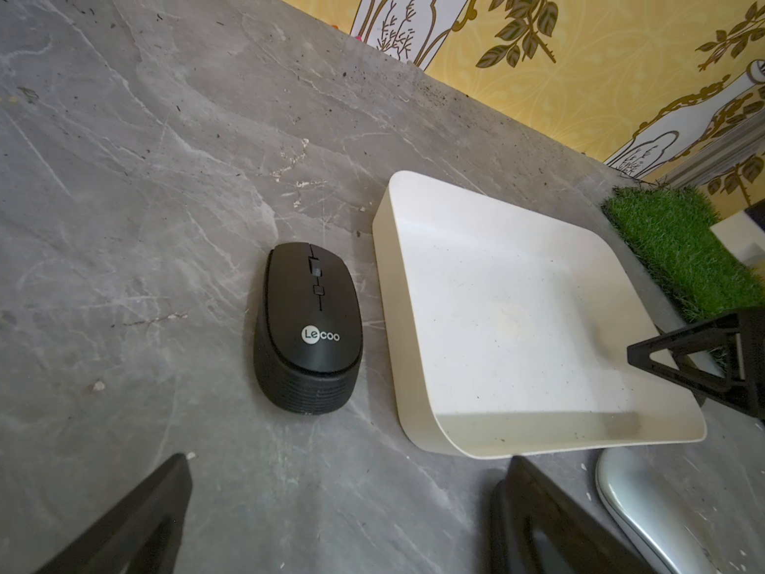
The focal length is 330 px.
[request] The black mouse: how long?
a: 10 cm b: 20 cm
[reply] a
